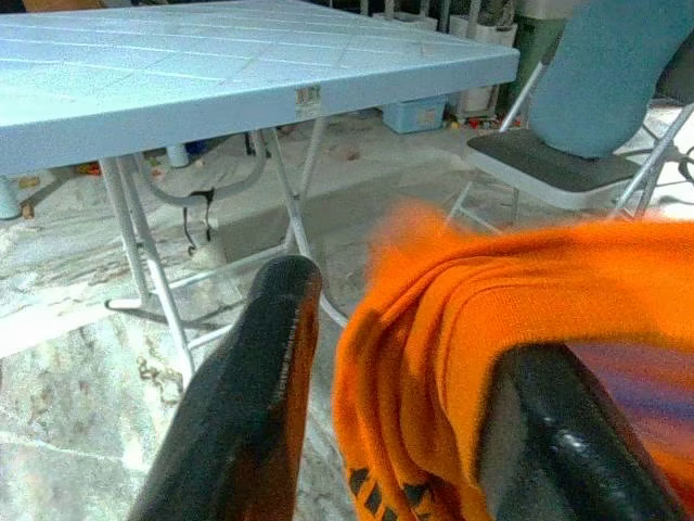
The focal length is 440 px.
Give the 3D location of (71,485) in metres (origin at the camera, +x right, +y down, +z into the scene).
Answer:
(-0.520, 0.422, 0.815)

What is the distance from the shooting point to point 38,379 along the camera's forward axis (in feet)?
3.237

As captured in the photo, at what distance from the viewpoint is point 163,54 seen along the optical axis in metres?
0.583

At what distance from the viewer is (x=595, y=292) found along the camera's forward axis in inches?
2.97

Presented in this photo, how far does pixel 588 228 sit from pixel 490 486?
0.057m

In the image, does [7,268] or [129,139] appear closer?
[129,139]

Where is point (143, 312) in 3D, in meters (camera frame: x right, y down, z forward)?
(-0.545, 0.137, 1.157)

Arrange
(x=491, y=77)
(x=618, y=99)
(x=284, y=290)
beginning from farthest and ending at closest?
(x=618, y=99) > (x=491, y=77) > (x=284, y=290)

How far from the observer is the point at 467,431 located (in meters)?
0.071

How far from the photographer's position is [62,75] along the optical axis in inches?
19.41

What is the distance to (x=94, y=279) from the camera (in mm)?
1250

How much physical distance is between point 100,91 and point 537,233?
0.488 meters

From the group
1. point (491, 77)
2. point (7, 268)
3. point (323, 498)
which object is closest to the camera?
point (491, 77)

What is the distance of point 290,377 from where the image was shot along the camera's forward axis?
63mm

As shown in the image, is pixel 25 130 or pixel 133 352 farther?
pixel 133 352

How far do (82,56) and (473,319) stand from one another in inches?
26.76

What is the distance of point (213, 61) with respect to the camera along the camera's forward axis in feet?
1.832

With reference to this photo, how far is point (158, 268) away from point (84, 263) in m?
0.614

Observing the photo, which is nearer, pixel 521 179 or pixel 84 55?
pixel 84 55

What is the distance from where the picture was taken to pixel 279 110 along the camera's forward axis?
479 mm

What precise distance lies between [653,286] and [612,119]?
1.156 m

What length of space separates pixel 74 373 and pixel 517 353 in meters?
1.172

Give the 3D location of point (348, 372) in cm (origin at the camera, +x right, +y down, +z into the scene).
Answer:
(0.0, 2.7, 10.6)
